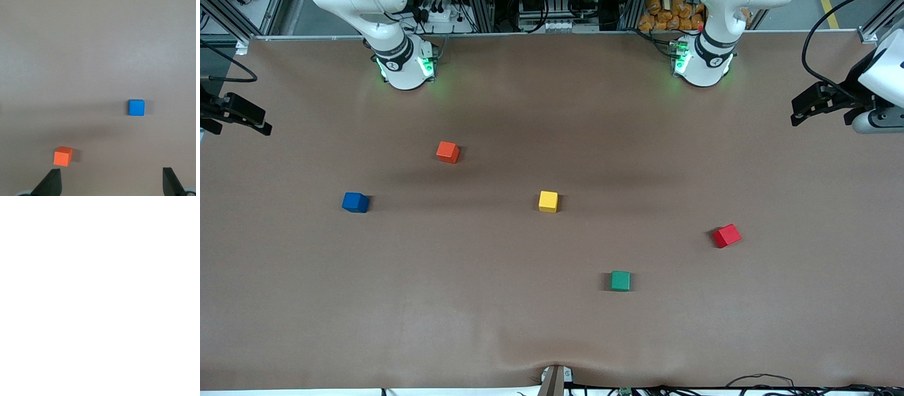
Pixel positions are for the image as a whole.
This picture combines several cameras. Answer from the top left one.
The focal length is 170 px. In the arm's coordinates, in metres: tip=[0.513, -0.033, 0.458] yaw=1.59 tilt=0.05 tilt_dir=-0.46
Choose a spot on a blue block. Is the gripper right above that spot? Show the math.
Blue block: at (136, 107)
Where the gripper would land: (122, 103)
Offset right in the image ~ 0.047 m
Offset up in the image ~ -0.008 m
Image right, in the arm's axes = (cos(yaw), sin(yaw)) = (cos(1.59), sin(1.59)) = (-0.019, 1.000)
Image up, in the arm's axes = (-sin(yaw), cos(yaw)) = (-1.000, -0.019)
Move = offset right * image right + offset up * image up = 0.047 * (-0.019, 1.000) + (-0.008) * (-1.000, -0.019) = (0.007, 0.047) m
Goal = tip + move = (0.513, -0.033) + (0.007, 0.047) = (0.520, 0.014) m
Length of the move = sqrt(0.007**2 + 0.047**2) = 0.048 m
Lined up (within 0.02 m)? 0.048 >= 0.02, so no
